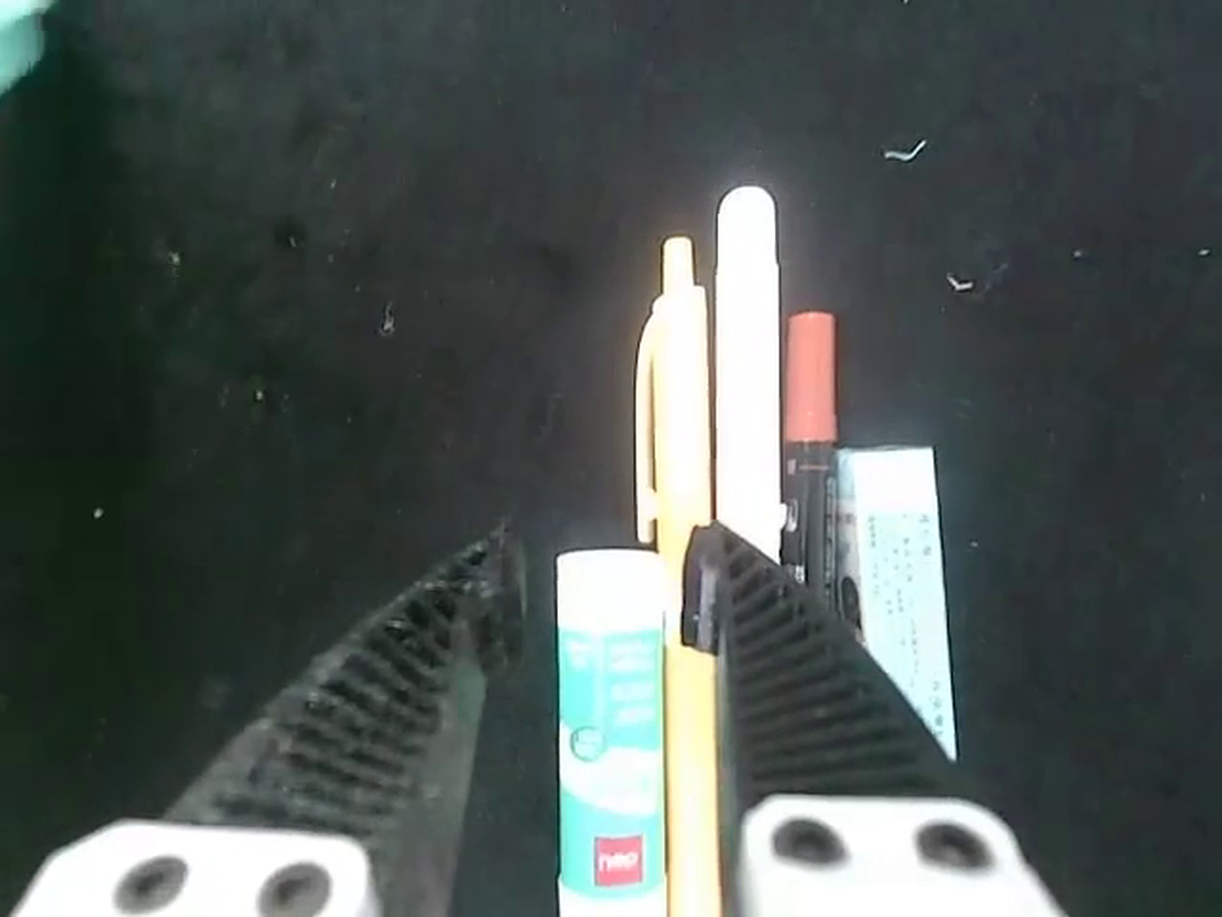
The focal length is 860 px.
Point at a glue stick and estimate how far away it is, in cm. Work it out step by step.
Position in the image: (611, 746)
Endpoints: (558, 732), (661, 732)
Span in pixels = 661 - 558 = 103 px
Real span: about 1.9 cm
Depth = focal length * real span / span in pixels = 860 * 1.9 / 103 = 15.9 cm
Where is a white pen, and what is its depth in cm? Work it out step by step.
Position in the image: (747, 365)
Endpoints: (715, 373), (779, 373)
Span in pixels = 779 - 715 = 64 px
Real span: about 1.3 cm
Depth = focal length * real span / span in pixels = 860 * 1.3 / 64 = 17.5 cm
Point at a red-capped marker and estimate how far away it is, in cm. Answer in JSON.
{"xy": [808, 442], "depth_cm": 17.4}
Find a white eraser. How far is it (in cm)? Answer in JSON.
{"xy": [892, 575], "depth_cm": 17.0}
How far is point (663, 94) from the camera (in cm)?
18.2
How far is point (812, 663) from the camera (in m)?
0.104
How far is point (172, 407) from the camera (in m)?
0.172
